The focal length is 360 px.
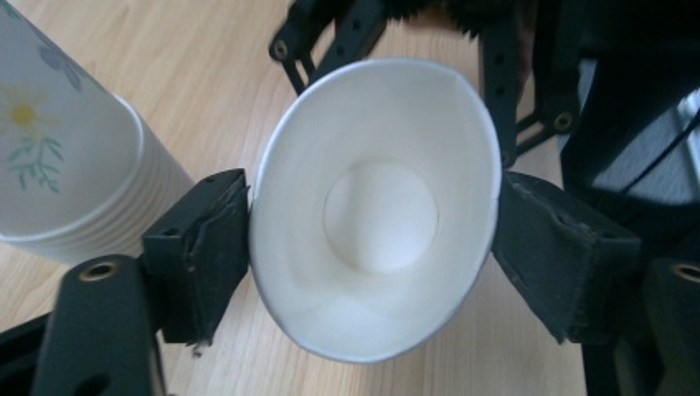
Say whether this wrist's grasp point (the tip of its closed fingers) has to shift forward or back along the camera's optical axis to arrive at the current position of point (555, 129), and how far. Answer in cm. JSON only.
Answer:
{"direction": "forward", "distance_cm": 1.9}

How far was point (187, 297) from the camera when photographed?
0.240 ft

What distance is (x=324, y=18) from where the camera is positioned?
6.19 inches

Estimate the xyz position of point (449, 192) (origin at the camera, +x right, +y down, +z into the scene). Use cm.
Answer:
(3.1, -0.2, 11.2)

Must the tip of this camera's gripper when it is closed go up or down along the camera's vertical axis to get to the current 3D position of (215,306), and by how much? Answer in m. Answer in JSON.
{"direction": "down", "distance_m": 0.017}

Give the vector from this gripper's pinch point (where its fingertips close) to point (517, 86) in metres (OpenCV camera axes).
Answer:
(0.051, -0.048, 0.016)

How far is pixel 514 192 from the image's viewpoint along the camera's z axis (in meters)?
0.091

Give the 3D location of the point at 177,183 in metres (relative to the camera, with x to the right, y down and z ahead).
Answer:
(-0.088, -0.007, 0.182)

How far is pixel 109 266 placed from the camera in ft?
0.228

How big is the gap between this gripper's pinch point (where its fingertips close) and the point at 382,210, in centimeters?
1.1

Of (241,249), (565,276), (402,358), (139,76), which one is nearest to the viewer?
(565,276)

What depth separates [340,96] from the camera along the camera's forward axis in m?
0.102

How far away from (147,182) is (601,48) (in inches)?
12.66

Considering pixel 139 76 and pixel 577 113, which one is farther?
pixel 139 76

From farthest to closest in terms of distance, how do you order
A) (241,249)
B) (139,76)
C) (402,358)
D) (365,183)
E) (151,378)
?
(139,76) > (402,358) > (365,183) > (241,249) > (151,378)

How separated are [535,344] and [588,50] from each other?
222 mm

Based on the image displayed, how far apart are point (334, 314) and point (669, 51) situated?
0.331 metres

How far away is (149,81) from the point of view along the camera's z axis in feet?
0.961

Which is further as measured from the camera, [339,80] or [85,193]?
[85,193]

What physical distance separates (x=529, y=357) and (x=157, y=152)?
22.6 centimetres

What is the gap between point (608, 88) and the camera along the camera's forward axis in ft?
1.031

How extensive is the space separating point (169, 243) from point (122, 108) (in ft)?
0.354

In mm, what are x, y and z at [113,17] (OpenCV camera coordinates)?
(-217, -166, 326)

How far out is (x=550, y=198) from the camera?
8.3cm

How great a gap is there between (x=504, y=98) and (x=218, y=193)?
4.04 inches

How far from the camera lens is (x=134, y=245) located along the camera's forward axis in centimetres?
16.4

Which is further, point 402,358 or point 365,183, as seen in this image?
point 402,358
